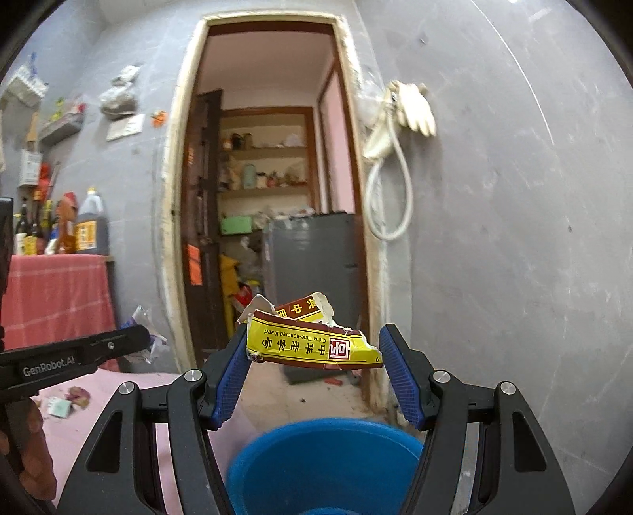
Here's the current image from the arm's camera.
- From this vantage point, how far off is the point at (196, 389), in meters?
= 0.068
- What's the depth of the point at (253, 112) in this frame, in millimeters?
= 1865
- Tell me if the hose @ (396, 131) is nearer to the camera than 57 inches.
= yes
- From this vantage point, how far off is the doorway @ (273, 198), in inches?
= 81.0
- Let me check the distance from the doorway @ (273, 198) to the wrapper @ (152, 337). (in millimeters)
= 2025
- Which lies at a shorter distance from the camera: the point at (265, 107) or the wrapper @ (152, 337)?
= wrapper @ (152, 337)
